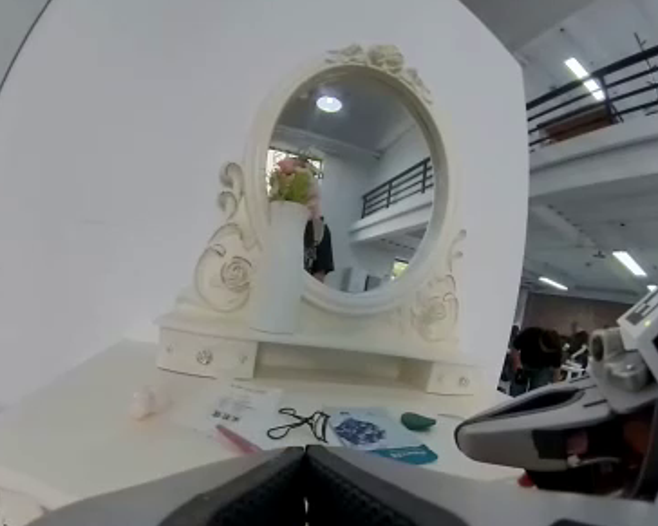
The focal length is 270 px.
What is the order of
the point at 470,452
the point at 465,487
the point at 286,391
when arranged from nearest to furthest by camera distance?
the point at 465,487 → the point at 470,452 → the point at 286,391

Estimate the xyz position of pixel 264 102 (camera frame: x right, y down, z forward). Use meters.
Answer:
(-0.135, -0.364, 0.579)

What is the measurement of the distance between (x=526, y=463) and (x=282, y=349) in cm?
50.2

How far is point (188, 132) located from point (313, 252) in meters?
0.383

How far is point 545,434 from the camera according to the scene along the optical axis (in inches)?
4.44

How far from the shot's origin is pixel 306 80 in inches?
23.89

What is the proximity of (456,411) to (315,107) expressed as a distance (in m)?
0.743

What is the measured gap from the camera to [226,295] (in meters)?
0.525

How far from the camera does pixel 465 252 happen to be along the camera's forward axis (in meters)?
0.733

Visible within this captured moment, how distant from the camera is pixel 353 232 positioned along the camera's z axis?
2.183 ft

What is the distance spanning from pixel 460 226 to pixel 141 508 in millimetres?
807

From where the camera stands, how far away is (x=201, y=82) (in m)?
0.554

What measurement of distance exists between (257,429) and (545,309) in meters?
6.576

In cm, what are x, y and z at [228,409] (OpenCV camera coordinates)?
(-13.2, 19.0, 30.7)

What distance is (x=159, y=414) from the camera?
0.829 feet

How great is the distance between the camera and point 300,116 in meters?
0.628

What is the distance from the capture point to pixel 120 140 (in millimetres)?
503

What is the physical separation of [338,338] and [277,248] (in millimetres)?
234

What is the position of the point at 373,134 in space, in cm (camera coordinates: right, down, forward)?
(11.5, -33.2, 69.5)

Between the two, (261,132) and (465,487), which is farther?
(261,132)

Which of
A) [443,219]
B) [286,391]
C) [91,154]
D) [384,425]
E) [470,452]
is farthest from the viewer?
[443,219]

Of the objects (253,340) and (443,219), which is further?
(443,219)

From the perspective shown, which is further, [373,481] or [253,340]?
[253,340]
